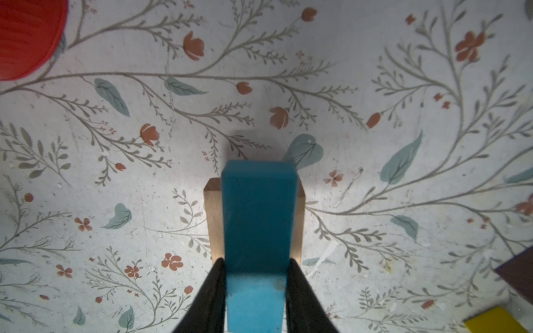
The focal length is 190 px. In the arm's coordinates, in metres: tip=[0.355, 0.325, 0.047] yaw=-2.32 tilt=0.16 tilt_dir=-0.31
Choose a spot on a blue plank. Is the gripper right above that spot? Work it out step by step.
Blue plank: at (258, 207)
Where the gripper would land: (254, 270)
Error right in the picture ~ 0.001 m
Error up in the picture ~ 0.038 m
Picture right, in the arm's axes = (cos(yaw), sin(yaw)) = (cos(-2.32), sin(-2.32)) = (-0.681, -0.732)
Picture up, in the arm's axes = (-sin(yaw), cos(yaw)) = (0.732, -0.681)
Move = error right * picture right + error up * picture up = 0.001 * (-0.681, -0.732) + 0.038 * (0.732, -0.681) = (0.027, -0.027) m
New position = tip + move = (0.355, 0.325) + (0.027, -0.027) = (0.382, 0.298) m
Distance to move = sqrt(0.027**2 + (-0.027)**2) = 0.038 m
Lined up (within 0.02 m)? 0.038 >= 0.02, so no
